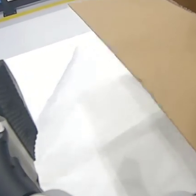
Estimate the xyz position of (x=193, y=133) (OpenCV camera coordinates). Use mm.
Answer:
(56, 21, 126)

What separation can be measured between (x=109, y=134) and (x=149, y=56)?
17.7cm

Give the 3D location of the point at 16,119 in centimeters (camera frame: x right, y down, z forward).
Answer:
(-3.6, 0.9, 10.0)

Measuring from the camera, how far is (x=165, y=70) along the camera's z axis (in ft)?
0.545

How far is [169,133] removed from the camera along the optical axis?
0.312m

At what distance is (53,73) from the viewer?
44.9cm

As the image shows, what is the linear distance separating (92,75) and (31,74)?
133 millimetres

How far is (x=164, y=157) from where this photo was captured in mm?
292

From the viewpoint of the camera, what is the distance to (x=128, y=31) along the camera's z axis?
210 millimetres

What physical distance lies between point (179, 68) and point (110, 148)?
0.184m

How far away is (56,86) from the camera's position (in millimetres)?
422

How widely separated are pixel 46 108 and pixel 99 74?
0.117m

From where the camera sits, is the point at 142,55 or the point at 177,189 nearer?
the point at 142,55

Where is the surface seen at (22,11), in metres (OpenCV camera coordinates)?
(-0.822, -0.932, 2.302)

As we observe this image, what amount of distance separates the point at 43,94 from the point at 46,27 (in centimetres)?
174.5

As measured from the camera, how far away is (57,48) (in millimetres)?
504

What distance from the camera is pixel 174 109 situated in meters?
0.140

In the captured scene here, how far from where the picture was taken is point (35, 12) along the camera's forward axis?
223.1 cm

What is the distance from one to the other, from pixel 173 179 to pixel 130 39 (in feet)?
0.593
